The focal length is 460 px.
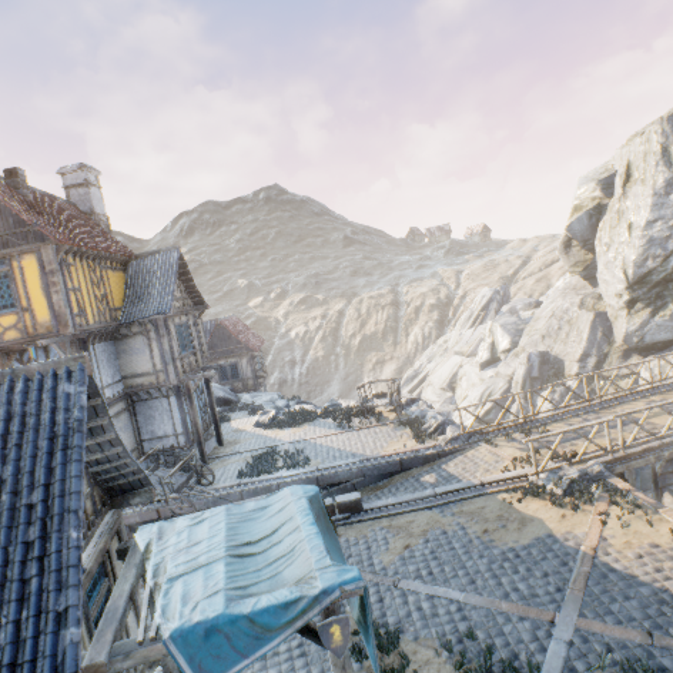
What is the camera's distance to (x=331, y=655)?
5.91 metres

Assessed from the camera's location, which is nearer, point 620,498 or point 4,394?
point 4,394

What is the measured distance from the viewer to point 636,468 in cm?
1438

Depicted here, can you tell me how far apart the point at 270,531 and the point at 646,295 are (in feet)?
102

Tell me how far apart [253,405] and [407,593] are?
20757 millimetres

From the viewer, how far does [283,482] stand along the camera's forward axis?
55.8 feet

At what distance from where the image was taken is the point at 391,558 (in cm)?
1144

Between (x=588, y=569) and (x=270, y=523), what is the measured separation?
22.3 ft

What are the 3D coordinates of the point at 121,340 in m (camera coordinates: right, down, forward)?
(-9.30, 0.15, 19.20)

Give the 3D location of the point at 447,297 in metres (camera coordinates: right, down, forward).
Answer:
(16.68, -6.08, 70.80)

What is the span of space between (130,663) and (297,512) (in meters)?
3.10

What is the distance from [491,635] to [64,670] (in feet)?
23.7

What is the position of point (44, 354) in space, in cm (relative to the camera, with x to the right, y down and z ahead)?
(-1107, 67, 1671)

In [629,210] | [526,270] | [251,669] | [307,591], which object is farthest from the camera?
[526,270]

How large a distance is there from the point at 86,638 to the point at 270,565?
257cm

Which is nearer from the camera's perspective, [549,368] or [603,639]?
[603,639]

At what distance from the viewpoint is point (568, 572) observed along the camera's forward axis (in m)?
9.96

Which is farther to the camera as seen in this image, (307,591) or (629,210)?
(629,210)

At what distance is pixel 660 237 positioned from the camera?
28351 mm

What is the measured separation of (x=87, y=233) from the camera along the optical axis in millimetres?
18175

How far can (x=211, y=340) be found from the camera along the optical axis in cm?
3523

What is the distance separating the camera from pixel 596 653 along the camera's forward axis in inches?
313

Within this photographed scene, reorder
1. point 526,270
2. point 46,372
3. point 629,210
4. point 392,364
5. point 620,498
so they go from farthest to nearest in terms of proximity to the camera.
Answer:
point 526,270
point 392,364
point 629,210
point 620,498
point 46,372
